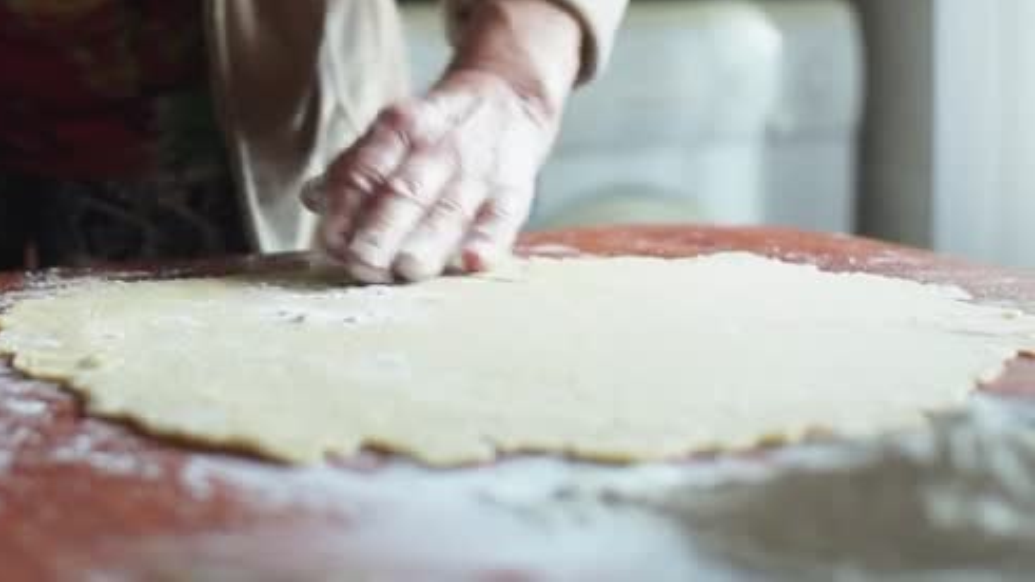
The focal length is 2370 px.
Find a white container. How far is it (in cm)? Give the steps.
Location: (702, 117)
Edge pixels: (416, 87), (858, 108)
Size in pixels = sqrt((858 - 416)^2 + (108 - 87)^2) = 442 px
Actual size ≈ 50.2 cm
Depth = focal length * actual size / size in pixels = 2370 * 50.2 / 442 = 269.2 cm
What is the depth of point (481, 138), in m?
1.488
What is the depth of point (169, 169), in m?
1.640
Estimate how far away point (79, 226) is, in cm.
165.3
